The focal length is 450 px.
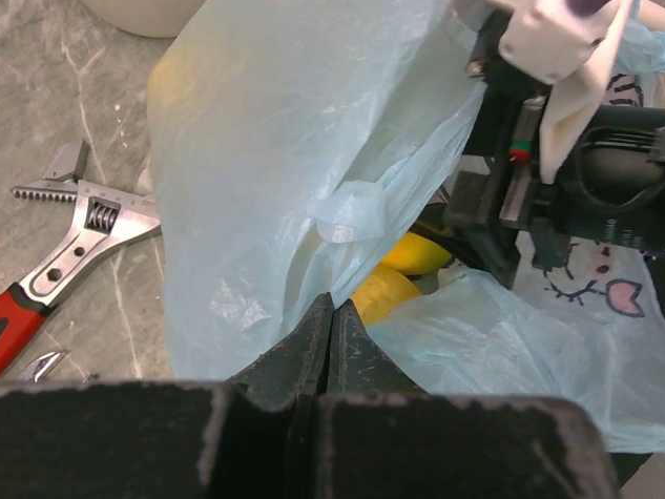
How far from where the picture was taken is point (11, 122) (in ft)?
1.067

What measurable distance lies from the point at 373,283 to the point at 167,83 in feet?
0.543

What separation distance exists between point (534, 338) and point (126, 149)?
0.296 m

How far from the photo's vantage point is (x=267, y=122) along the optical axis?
0.185m

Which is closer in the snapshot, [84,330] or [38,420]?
[38,420]

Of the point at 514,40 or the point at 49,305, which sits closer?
the point at 514,40

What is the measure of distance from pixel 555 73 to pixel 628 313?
0.158m

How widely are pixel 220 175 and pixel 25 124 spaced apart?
0.221 m

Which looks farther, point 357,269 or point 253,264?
point 253,264

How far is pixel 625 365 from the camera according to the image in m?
0.214

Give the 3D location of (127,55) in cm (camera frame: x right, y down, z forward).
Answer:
(-15.3, -14.6, 34.6)

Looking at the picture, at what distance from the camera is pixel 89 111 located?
1.097 ft

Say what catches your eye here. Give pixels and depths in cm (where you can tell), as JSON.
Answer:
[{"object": "red-handled wrench", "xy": [17, 303], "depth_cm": 29.0}, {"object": "film", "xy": [258, 207]}]

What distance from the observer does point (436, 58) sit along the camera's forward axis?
0.162m

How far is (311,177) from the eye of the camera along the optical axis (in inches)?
6.30

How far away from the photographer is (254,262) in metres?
0.164

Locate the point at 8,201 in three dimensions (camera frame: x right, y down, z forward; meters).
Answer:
(-0.218, -0.033, 0.315)

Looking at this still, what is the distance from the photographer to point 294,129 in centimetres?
17.5
